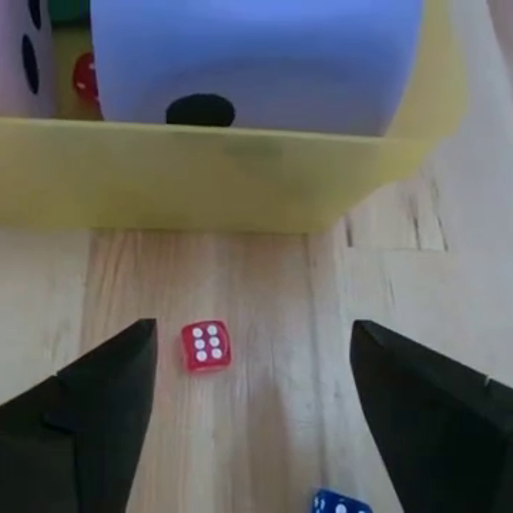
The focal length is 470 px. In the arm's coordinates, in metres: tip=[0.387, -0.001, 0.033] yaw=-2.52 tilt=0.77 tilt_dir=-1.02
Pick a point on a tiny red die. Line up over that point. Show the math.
Tiny red die: pixel (207, 346)
Spot straight below the gripper: (235, 370)
Error right in the image ≈ -0.010 m
Error up in the image ≈ 0.005 m
Image right, in the arm's axes = (cos(yaw), sin(yaw)) = (cos(-2.52), sin(-2.52)) = (-0.813, -0.582)
Image up, in the arm's axes = (-sin(yaw), cos(yaw)) = (0.582, -0.813)
Move = error right × image right + error up × image up = -0.010 × (-0.813, -0.582) + 0.005 × (0.582, -0.813) = (0.011, 0.002) m
Target = tip + move = (0.387, -0.001) + (0.011, 0.002) = (0.398, 0.001) m
Length of the move = √(0.011² + 0.002²) = 0.011 m
Lined up before moving (within 0.02 m)? 0.011 < 0.02, so yes
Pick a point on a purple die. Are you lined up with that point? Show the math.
Purple die: pixel (254, 59)
Spot straight below the gripper: (235, 370)
Error right in the image ≈ -0.004 m
Error up in the image ≈ 0.053 m
Image right, in the arm's axes = (cos(yaw), sin(yaw)) = (cos(-2.52), sin(-2.52)) = (-0.813, -0.582)
Image up, in the arm's axes = (-sin(yaw), cos(yaw)) = (0.582, -0.813)
Move = error right × image right + error up × image up = -0.004 × (-0.813, -0.582) + 0.053 × (0.582, -0.813) = (0.034, -0.041) m
Target = tip + move = (0.387, -0.001) + (0.034, -0.041) = (0.421, -0.042) m
Length of the move = √(0.034² + (-0.041)²) = 0.053 m
Lined up (within 0.02 m)? 0.053 ≥ 0.02, so no
